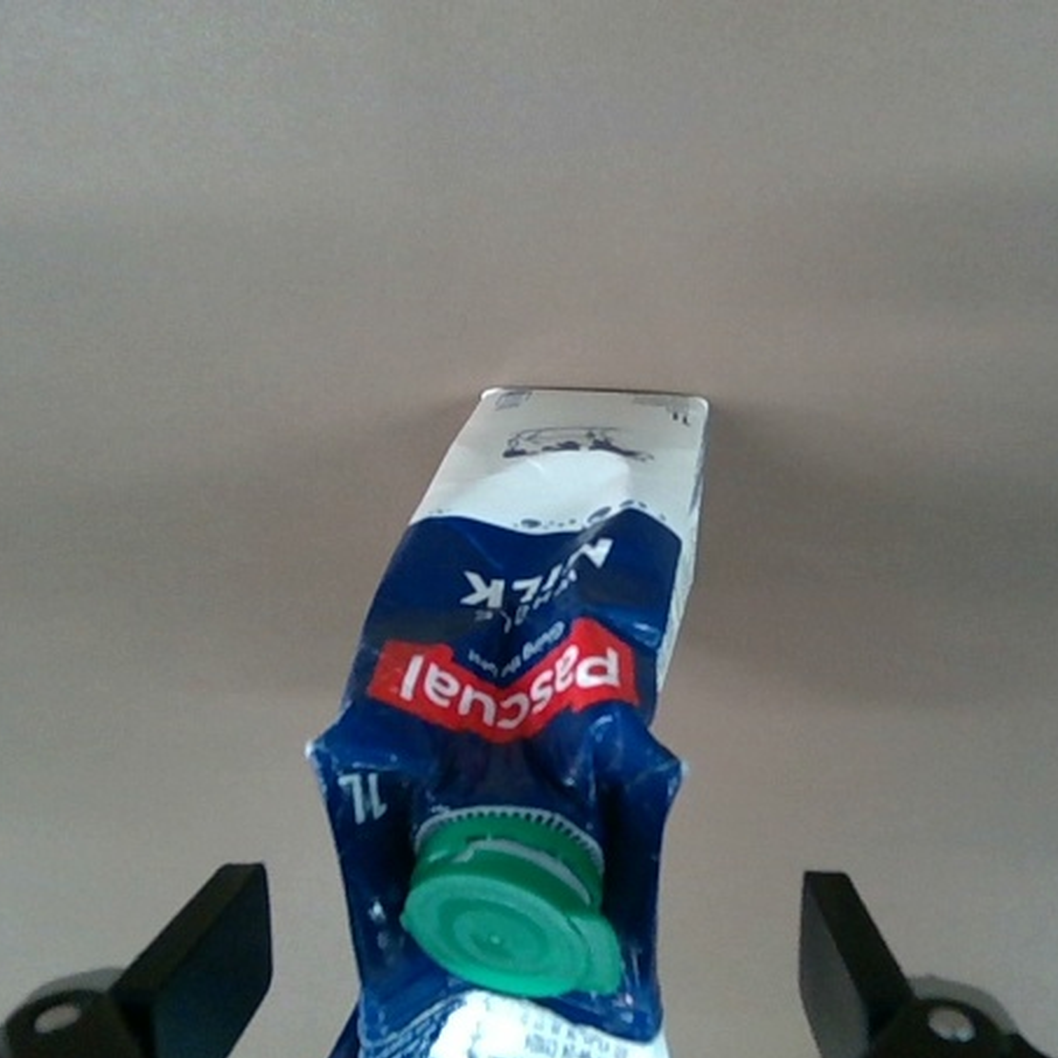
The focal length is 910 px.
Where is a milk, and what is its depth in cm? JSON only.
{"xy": [531, 748], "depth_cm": 14.8}
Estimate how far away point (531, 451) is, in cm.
22.7
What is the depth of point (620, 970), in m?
0.135
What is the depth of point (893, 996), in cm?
11.4
